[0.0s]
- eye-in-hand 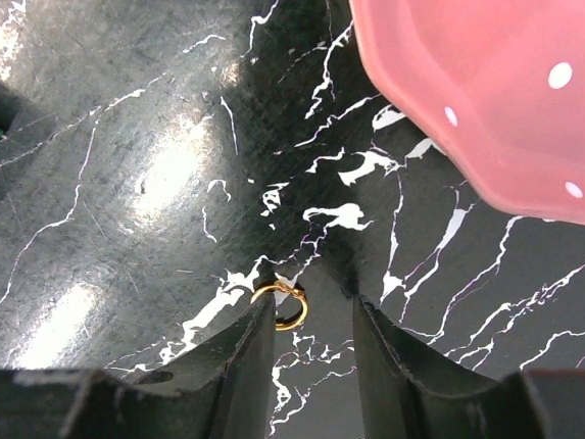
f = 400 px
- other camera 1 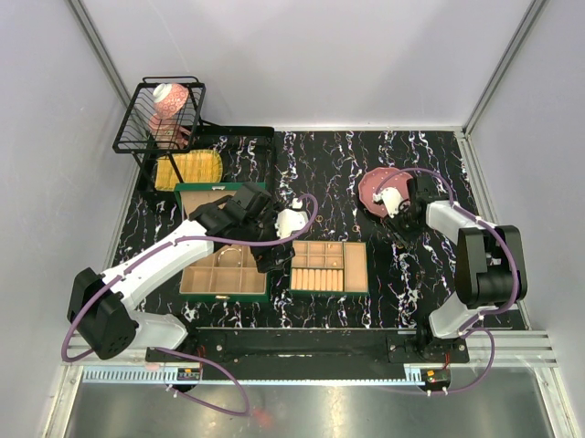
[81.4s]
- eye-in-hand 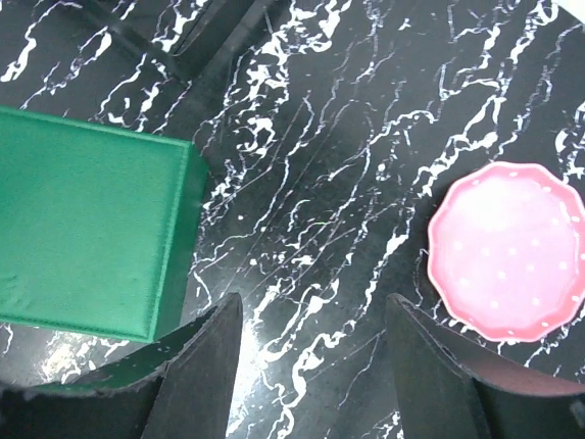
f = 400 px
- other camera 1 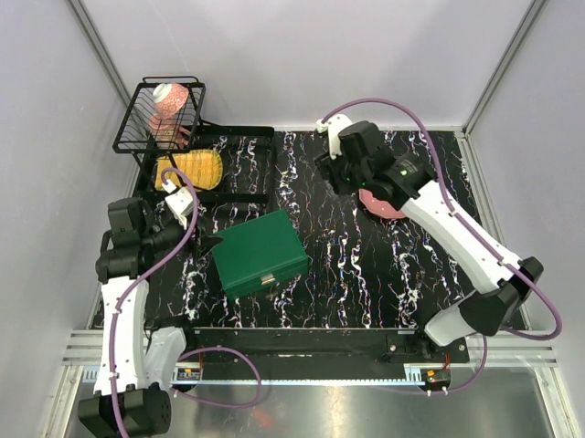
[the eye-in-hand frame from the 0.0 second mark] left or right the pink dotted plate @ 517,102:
Right.
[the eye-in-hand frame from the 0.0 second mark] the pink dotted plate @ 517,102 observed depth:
11.4 cm.
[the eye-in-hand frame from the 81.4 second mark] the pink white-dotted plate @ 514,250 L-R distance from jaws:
22.3 cm right.
